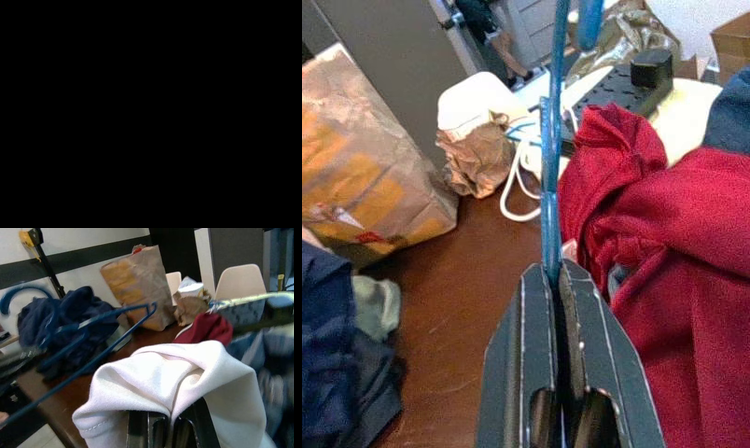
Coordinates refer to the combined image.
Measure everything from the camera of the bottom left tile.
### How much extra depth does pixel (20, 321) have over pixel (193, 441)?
55.1 centimeters

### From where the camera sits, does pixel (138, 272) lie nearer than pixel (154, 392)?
no

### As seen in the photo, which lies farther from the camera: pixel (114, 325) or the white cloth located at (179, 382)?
pixel (114, 325)

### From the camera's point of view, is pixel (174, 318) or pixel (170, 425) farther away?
pixel (174, 318)

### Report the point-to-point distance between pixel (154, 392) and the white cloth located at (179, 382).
1.2 centimeters

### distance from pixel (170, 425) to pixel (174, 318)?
63.7 centimeters

